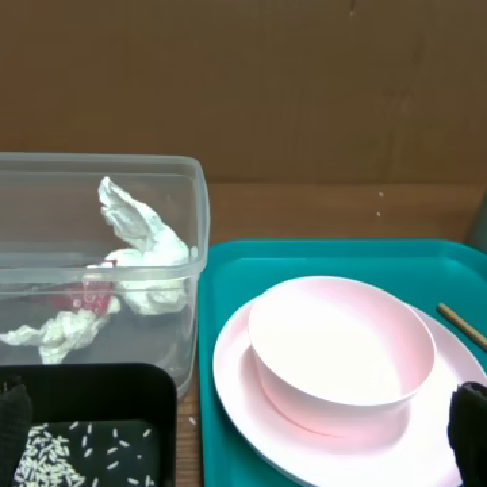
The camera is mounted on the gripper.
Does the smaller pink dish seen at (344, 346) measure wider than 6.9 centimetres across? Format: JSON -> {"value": true}
